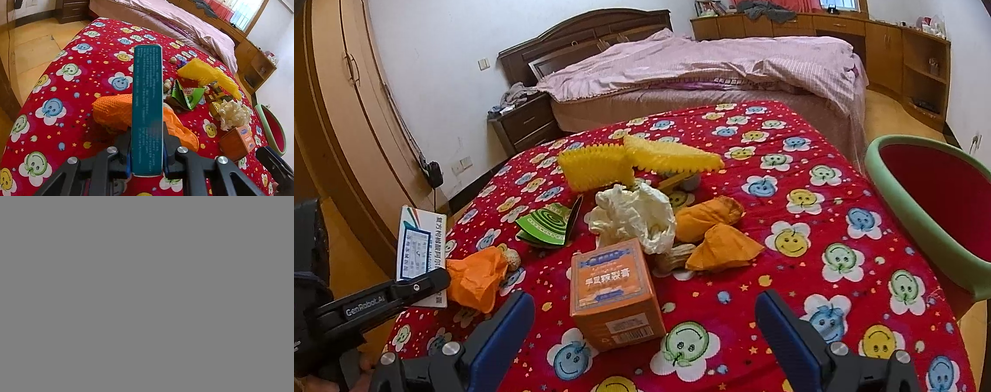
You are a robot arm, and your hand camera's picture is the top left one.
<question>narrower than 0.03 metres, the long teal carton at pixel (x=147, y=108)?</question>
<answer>Yes.</answer>
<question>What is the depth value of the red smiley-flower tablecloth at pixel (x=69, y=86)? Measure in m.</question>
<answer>0.164 metres.</answer>
